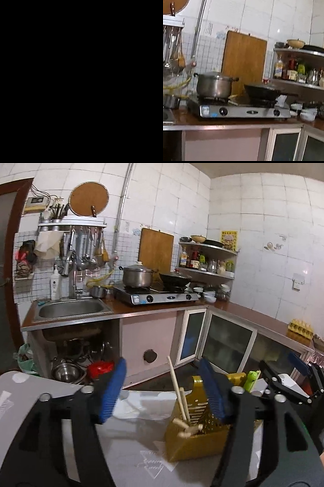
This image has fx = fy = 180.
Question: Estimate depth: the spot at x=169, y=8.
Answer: about 1.32 m

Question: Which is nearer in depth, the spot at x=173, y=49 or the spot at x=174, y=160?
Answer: the spot at x=174, y=160

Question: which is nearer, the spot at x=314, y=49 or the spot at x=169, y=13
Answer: the spot at x=169, y=13

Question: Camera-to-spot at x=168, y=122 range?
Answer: about 0.88 m

